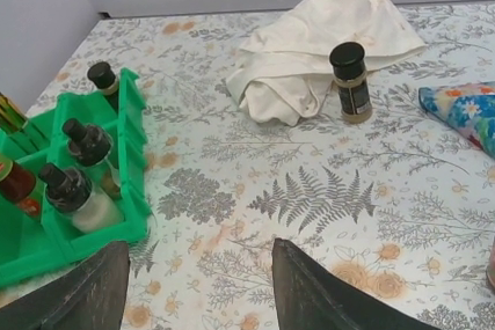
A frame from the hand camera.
<question>What's the grasp width for the black-capped spice jar located at 348,55? I need it in cm. Return JSON.</question>
<answer>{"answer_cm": 3.4}</answer>
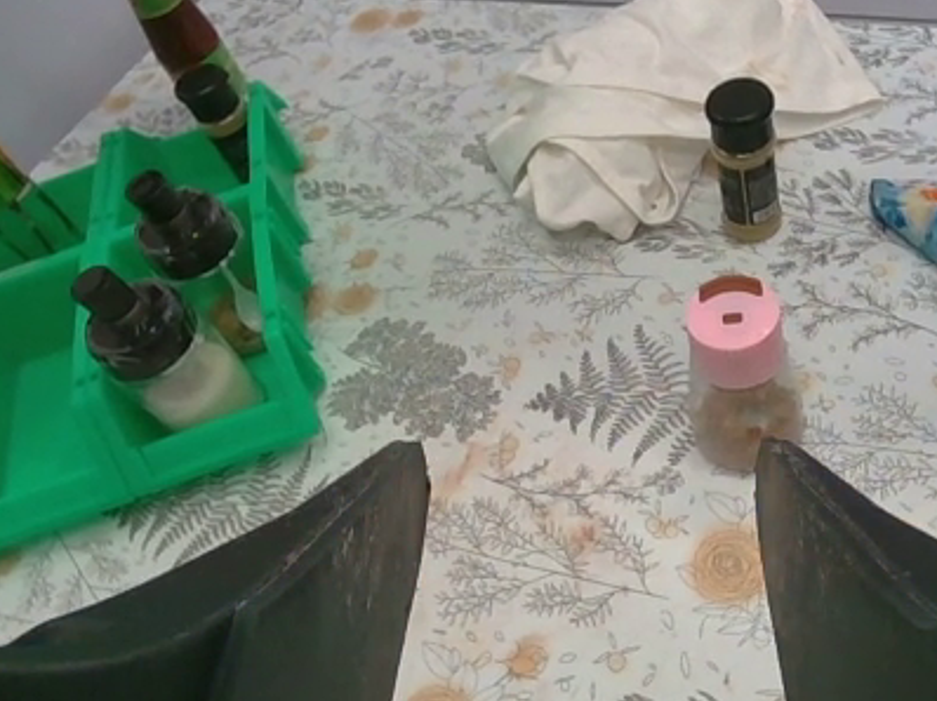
<question>What's the grasp width for the black-capped jar located at 740,109? I need it in cm. Return JSON.</question>
<answer>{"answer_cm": 3.4}</answer>
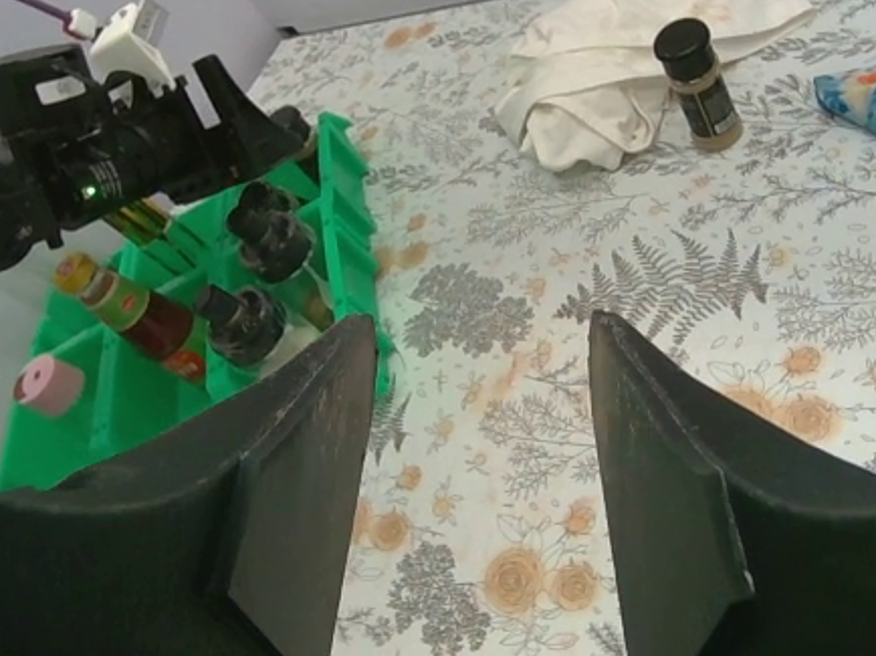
<question>What's the grasp width for the dark-labelled bottle located at 152,321? I need it in cm. Return JSON.</question>
<answer>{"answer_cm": 4.2}</answer>
